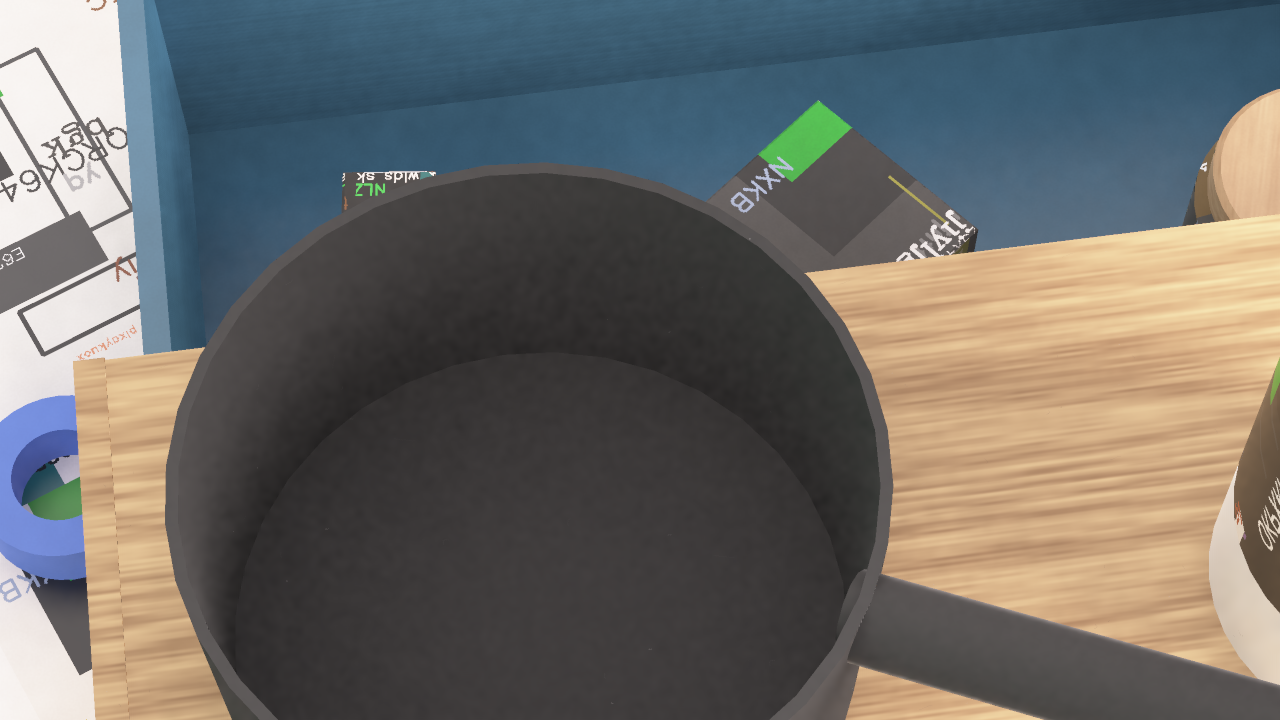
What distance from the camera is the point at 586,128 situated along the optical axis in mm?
1066

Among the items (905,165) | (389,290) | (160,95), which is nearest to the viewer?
(389,290)

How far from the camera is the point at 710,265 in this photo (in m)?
0.78

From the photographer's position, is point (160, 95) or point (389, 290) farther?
point (160, 95)

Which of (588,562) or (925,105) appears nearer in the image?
(588,562)

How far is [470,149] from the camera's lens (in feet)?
3.49

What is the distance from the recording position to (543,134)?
1065mm

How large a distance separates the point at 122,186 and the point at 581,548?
1.035ft

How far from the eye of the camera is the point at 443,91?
1.06m

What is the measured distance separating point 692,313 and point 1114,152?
298 millimetres

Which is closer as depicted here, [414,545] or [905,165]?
[414,545]

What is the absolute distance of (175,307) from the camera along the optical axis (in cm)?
92.8

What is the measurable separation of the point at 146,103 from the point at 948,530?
11.03 inches

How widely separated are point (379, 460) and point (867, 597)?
171mm

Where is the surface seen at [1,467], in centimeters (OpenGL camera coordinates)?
(-20.4, -3.4, -100.0)

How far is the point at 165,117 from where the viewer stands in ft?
3.21

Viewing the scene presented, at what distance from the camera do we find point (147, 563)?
82.4 cm

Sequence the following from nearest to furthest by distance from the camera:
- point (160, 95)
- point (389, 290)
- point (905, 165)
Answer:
point (389, 290) < point (160, 95) < point (905, 165)

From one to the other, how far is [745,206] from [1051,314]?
133 millimetres

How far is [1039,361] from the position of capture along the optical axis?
85.1 centimetres

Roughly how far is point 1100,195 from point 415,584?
33.8cm

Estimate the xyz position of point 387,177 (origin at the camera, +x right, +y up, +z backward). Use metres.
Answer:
(-0.077, 0.056, -0.954)

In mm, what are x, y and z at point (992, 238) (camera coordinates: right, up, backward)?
(118, 41, -1046)
